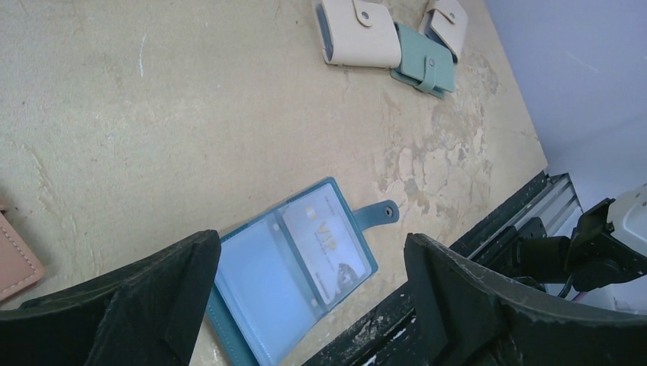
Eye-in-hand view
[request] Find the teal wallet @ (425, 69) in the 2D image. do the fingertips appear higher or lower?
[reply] lower
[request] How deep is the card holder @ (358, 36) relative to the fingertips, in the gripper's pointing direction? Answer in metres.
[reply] 0.276m
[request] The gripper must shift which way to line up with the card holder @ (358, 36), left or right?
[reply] right
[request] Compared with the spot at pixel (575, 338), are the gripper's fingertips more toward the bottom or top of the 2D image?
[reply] top
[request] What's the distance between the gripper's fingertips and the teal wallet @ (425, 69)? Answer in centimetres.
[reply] 35.0cm
